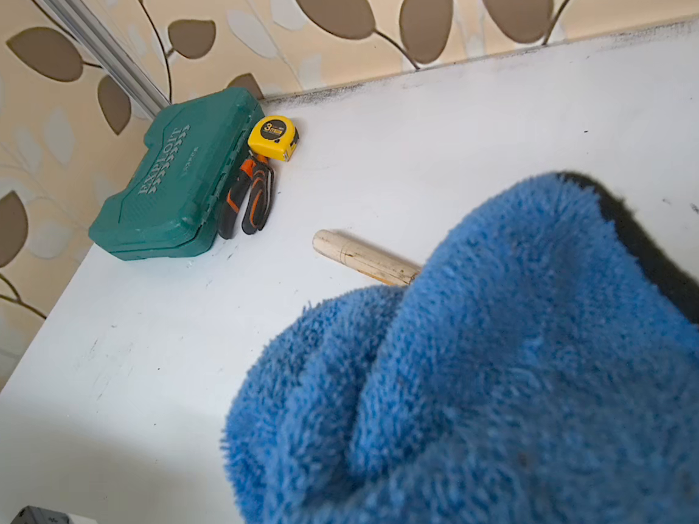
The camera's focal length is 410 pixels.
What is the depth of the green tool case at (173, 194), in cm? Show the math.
True span ≈ 26.0 cm
Edges: (138, 258), (233, 87)
Apparent span = √((233 - 138)² + (258 - 87)²) = 196 px
Depth = focal length · true span / apparent span = 410 · 26.0 / 196 = 54.4 cm
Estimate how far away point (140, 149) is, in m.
0.766
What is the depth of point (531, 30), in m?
0.473
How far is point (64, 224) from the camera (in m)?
0.677
